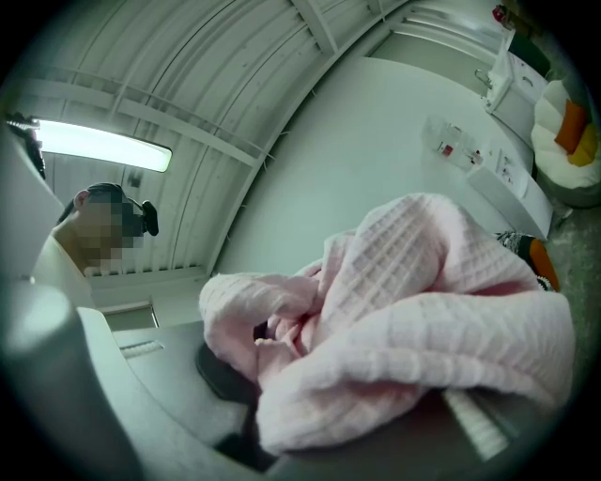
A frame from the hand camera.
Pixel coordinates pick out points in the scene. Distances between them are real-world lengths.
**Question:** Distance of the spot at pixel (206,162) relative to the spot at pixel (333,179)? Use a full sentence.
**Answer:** The direct distance between the spot at pixel (333,179) and the spot at pixel (206,162) works out to 1463 mm.

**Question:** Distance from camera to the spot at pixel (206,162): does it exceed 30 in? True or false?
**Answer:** true

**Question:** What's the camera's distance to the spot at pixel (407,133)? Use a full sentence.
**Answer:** Measured from the camera, the spot at pixel (407,133) is 992 mm away.

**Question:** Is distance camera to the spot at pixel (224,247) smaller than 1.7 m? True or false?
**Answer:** false

